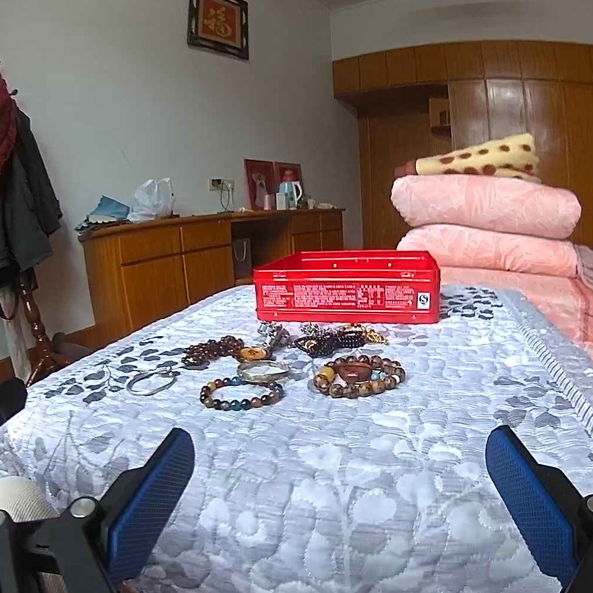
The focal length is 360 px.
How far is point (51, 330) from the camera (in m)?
1.52
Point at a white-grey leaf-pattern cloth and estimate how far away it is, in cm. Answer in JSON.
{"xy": [338, 535], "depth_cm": 15.4}
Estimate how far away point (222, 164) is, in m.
2.47
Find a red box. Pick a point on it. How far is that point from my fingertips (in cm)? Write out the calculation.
Where the fingertips would meet: at (343, 426), depth: about 12.9 cm
Red box: at (325, 287), depth: about 45.4 cm
Forward = object depth - fingertip depth = 45.4 - 12.9 = 32.5 cm
Right of the fingertips: about -2.0 cm
Down from the fingertips: about -8.5 cm
Total distance = sqrt(forward^2 + right^2 + down^2) = sqrt(32.5^2 + (-2.0)^2 + (-8.5)^2) = 33.7 cm
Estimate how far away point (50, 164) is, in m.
1.35
